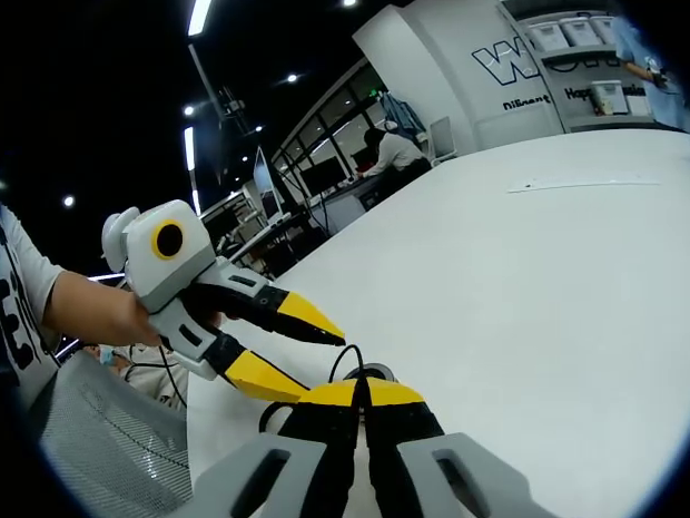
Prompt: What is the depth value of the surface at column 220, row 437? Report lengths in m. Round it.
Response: 0.16 m

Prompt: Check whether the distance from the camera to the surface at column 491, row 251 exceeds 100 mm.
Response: yes

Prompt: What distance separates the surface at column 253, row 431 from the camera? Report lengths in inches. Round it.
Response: 6 in

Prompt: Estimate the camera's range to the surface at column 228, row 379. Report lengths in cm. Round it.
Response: 11 cm

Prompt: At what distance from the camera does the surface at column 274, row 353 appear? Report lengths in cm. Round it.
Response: 26 cm

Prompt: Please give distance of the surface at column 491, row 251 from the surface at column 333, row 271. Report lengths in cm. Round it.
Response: 27 cm

